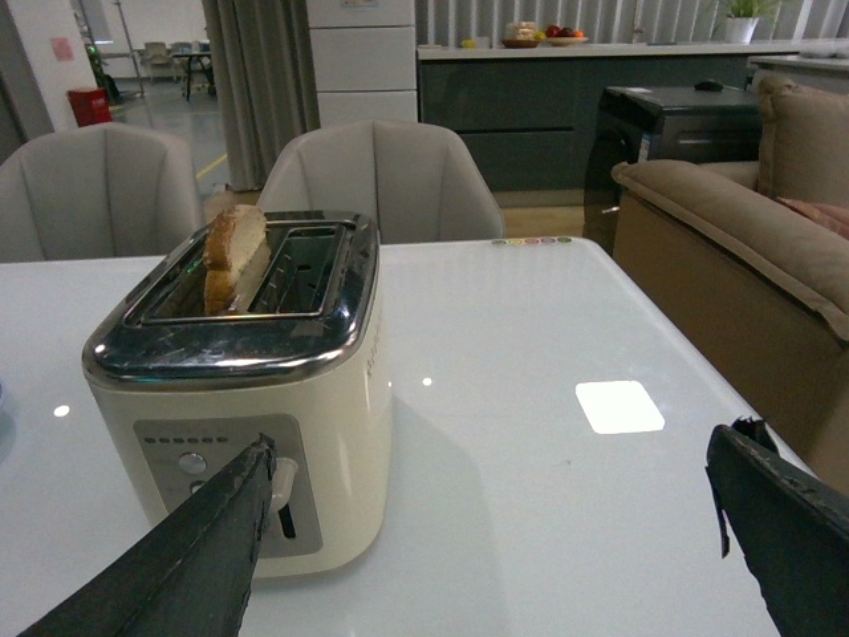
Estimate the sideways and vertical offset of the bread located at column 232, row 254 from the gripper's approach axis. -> To center the bread located at column 232, row 254 on the tool axis, the gripper moves 12.9 cm to the left and 5.7 cm down.
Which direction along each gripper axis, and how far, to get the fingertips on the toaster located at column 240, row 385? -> It's 9.7 cm to the left, 8.1 cm down and 12.7 cm forward.
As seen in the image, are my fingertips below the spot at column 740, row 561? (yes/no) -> No.
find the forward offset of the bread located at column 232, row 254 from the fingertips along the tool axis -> The bread located at column 232, row 254: 23.0 cm.
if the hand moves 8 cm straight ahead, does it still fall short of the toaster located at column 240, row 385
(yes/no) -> Yes
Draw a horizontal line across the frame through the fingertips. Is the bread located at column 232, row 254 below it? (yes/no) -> No.
